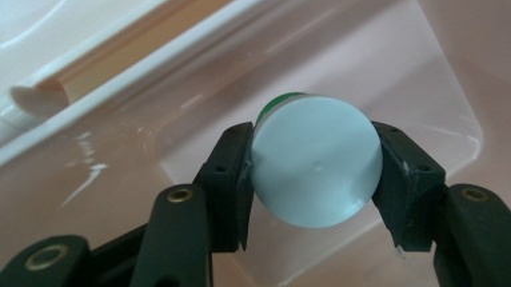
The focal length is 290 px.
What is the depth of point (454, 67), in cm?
20.1
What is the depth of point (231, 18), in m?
0.067
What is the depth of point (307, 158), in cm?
8.9
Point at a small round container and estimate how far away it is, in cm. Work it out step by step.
Location: (316, 156)
Edges: (250, 152), (380, 171)
Size in pixels = sqrt((380 - 250)^2 + (171 - 152)^2) = 131 px
True size: about 4.1 cm
Distance = focal length * true size / size in pixels = 290 * 4.1 / 131 = 9.1 cm
